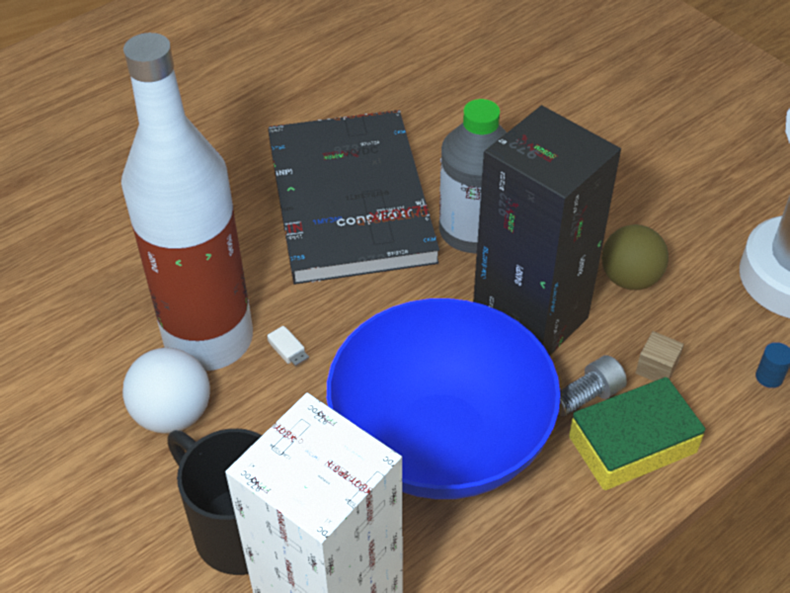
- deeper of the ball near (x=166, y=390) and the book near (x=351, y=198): The book.
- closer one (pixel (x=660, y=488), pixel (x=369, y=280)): Pixel (x=660, y=488).
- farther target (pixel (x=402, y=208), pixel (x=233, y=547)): Pixel (x=402, y=208).
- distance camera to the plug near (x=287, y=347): 94.7 centimeters.
